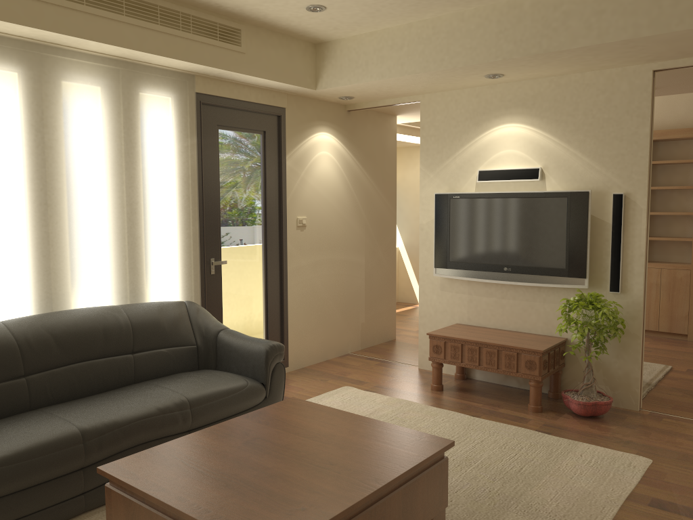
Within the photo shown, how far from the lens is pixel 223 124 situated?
497 cm

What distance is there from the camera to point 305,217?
578 cm

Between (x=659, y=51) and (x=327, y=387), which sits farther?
(x=327, y=387)

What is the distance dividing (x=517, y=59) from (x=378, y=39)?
122cm

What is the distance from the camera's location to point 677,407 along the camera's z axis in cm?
468

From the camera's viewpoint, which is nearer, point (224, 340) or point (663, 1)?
point (663, 1)

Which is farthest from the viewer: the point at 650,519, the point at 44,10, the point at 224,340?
the point at 224,340

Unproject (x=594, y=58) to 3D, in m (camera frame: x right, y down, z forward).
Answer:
(1.75, -1.42, 4.22)

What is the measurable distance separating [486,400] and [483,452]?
1068 mm

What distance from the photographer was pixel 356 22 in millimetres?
4697

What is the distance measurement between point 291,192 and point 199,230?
1.10 m

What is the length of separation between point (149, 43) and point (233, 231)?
1.69 m

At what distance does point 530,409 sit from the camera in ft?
15.1

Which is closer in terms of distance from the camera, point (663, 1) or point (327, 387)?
point (663, 1)

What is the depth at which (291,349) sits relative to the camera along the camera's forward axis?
5.72m

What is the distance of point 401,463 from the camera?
8.39 feet

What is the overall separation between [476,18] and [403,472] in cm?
331

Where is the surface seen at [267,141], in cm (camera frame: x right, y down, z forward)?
(-71, -106, 537)

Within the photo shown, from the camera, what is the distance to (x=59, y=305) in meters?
3.95

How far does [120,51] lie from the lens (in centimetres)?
398

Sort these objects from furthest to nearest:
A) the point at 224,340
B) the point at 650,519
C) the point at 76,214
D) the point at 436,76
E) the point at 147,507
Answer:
the point at 436,76, the point at 224,340, the point at 76,214, the point at 650,519, the point at 147,507

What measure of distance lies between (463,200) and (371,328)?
2.09 m

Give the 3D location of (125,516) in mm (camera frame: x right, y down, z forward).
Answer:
(-902, 1045, 2449)
